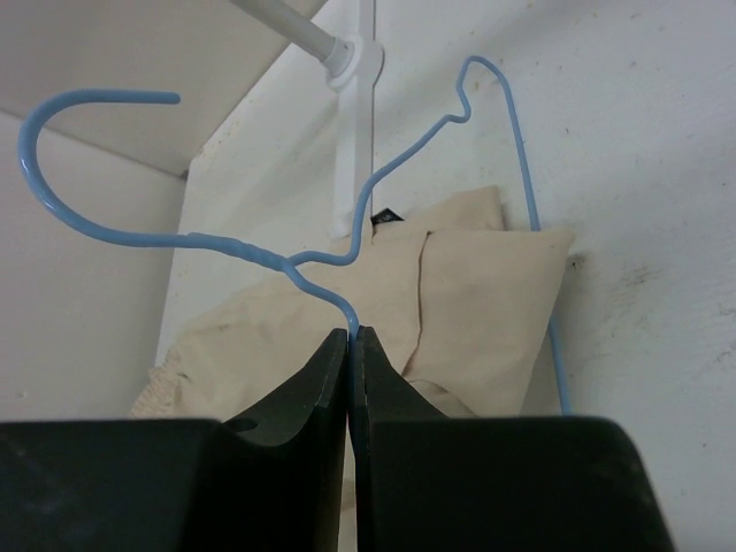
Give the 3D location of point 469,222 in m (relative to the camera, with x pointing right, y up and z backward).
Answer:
(0.057, 0.032, -0.259)

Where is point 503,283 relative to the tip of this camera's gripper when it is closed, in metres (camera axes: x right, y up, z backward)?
(0.068, 0.017, -0.066)

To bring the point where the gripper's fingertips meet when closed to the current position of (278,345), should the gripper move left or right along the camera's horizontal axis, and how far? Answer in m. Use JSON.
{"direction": "left", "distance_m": 0.069}

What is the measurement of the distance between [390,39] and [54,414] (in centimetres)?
72.4

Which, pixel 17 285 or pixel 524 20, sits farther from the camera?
pixel 17 285

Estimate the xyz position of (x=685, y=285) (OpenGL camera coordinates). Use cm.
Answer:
(13.6, -0.3, -19.4)

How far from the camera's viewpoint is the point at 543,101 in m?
0.27

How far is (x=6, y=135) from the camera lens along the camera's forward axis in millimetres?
762

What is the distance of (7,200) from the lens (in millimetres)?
737

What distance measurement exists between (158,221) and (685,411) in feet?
3.01

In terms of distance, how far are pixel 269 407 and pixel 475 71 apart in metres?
0.31

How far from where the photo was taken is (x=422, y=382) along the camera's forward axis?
0.23 m

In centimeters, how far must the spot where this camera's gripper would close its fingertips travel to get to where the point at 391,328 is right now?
11.6

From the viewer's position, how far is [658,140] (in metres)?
0.22

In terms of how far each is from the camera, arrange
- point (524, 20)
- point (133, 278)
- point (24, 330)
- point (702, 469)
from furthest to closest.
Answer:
point (133, 278) > point (24, 330) > point (524, 20) > point (702, 469)

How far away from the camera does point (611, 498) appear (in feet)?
0.10

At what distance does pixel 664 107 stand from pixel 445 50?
19.0 cm

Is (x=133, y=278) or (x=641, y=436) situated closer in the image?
(x=641, y=436)

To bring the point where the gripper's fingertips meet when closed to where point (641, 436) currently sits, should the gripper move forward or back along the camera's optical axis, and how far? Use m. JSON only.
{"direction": "forward", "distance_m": 0.044}

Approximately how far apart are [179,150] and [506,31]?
717 millimetres

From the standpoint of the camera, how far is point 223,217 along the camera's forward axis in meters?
0.66

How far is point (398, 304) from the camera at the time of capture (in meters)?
0.26

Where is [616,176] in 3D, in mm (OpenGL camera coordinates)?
(125, 52, -228)

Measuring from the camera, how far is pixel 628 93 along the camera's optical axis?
0.23m

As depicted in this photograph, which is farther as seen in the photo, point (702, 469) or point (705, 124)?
point (705, 124)

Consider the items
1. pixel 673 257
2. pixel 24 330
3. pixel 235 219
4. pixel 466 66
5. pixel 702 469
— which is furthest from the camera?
pixel 24 330
